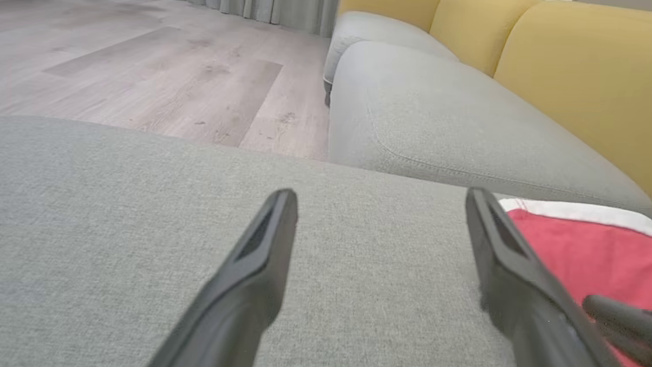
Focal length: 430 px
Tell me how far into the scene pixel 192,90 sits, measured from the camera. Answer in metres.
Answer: 1.657
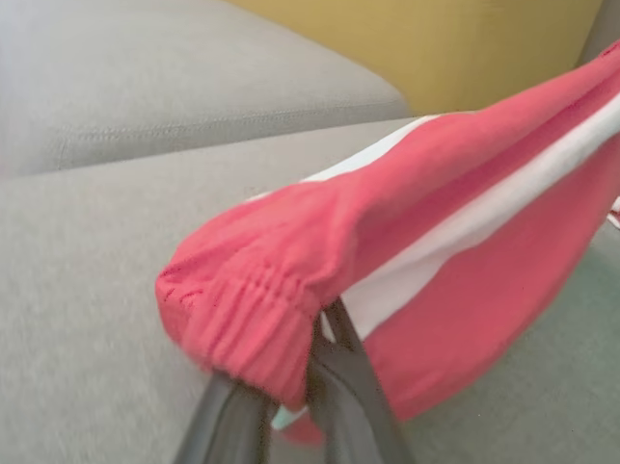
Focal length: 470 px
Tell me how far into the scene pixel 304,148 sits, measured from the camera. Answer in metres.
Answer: 0.416
